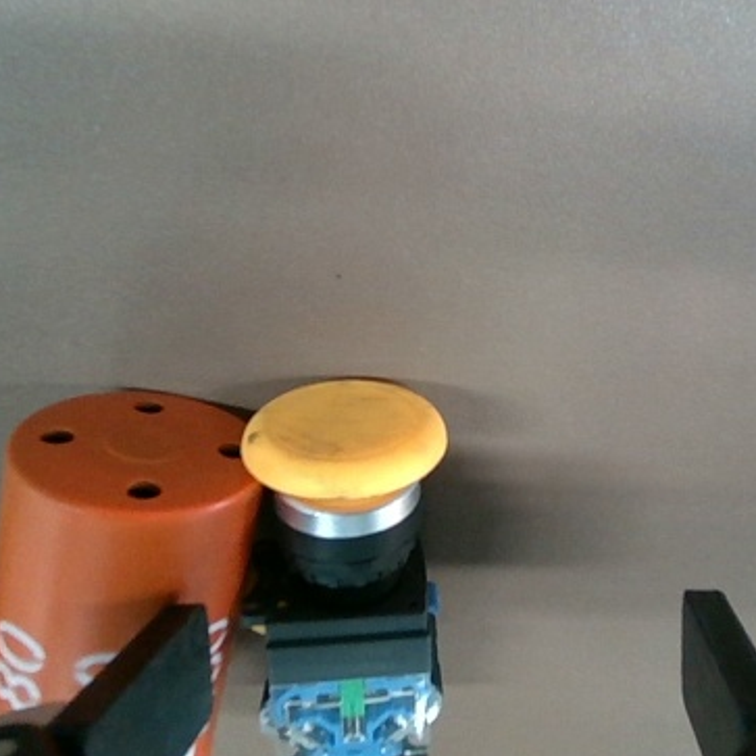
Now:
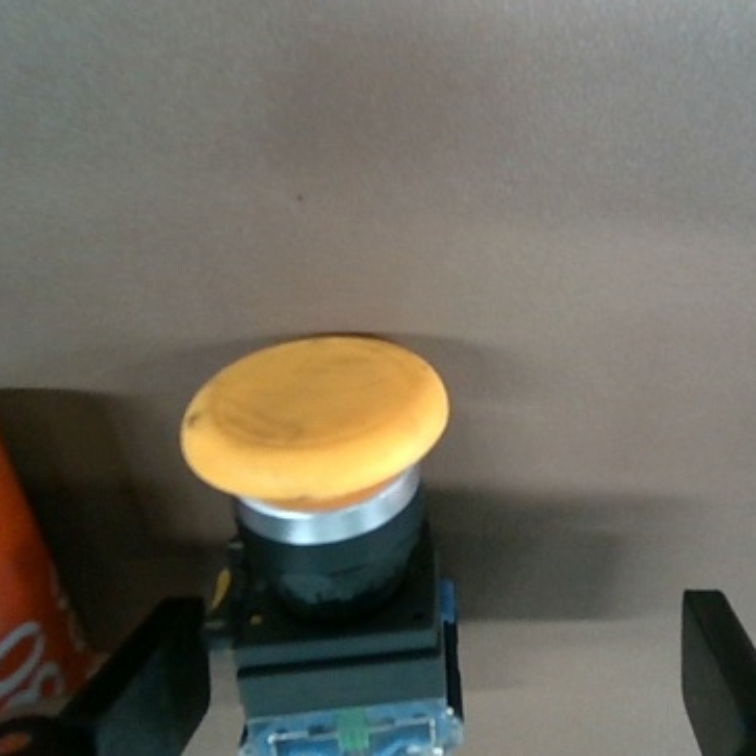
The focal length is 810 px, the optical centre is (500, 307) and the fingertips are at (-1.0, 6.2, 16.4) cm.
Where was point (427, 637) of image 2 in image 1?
[419, 621]
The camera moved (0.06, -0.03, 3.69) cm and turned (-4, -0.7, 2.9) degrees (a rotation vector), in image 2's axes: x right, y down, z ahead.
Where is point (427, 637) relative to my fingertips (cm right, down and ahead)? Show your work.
In image 1: (419, 621)
Lens distortion: small
Corrected for the turn = (419, 621) rotated by (4, 0.7, -2.9) degrees = (445, 561)
Disparity in y = 561 − 637 = -76 px
Pixels from centre = 561 − 307 = 254 px
Depth = (focal length × move down − pixels from centre × move ahead) ÷ disparity = (810 × (-0.03) − 254 × 3.69) ÷ (-76) = (-24.3 − 937.26) ÷ (-76) = -961.56 ÷ (-76) = 12.7 cm
Right of the camera = (x − centre x) × depth ÷ focal length = (427 − 500) × 12.7 ÷ 810 = -1.1 cm
Down from the camera = (y − centre y) × depth ÷ focal length = (637 − 307) × 12.7 ÷ 810 = 5.2 cm
Offset = (right, down, depth) − fingertips = (-1.1, 5.2, 12.7) − (-1.0, 6.2, 16.4) = (-0.1, -1.0, -3.7) cm
Would closing now pinch that exact spot? maybe
